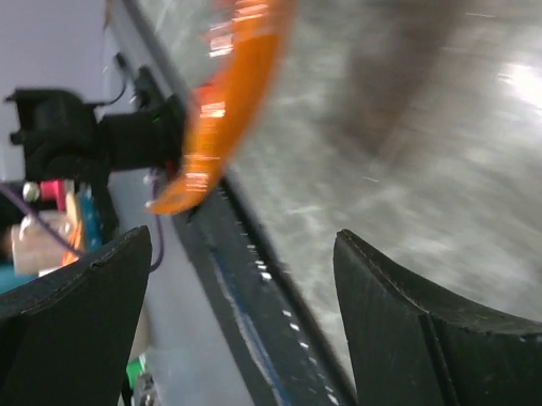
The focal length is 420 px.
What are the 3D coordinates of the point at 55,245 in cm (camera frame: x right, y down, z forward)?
(-37.8, 7.4, 72.0)

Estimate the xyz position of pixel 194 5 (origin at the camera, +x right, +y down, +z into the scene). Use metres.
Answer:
(-0.068, -0.174, 0.361)

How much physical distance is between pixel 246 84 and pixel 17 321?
0.342ft

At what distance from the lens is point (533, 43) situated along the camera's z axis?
0.141 meters

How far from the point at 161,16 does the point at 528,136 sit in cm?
39.3

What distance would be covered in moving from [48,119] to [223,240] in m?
0.193

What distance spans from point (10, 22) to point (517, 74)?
65.0 cm

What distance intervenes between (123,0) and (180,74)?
8.69 inches

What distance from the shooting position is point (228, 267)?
37.7 centimetres

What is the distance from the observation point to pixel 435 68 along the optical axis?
174 mm

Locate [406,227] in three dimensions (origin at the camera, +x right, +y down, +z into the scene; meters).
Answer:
(0.064, 0.011, 0.201)

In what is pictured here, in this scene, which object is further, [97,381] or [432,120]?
[432,120]

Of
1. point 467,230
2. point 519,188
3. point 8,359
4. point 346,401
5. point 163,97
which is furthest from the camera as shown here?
point 163,97

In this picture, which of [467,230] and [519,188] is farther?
[467,230]

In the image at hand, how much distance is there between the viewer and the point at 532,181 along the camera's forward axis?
0.150 metres

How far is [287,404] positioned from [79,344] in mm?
266

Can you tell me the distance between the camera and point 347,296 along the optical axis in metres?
0.125

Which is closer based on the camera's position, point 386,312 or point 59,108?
point 386,312

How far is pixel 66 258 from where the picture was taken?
28.63 inches

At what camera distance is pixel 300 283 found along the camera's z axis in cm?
28.7

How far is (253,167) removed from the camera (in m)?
0.317

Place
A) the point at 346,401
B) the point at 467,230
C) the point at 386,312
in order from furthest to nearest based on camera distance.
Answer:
the point at 346,401 > the point at 467,230 > the point at 386,312

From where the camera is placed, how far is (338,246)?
14.0 cm
